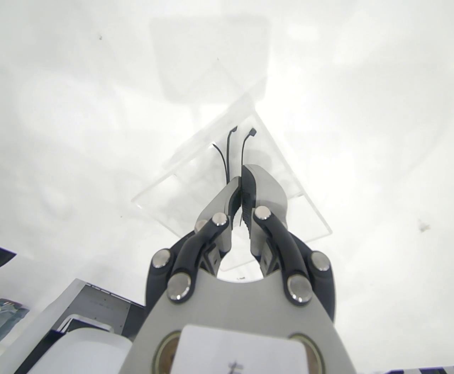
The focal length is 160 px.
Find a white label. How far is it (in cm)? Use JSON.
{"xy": [205, 350], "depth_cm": 4.4}
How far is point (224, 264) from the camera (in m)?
0.199
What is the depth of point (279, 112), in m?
0.106
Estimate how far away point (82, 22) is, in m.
0.088
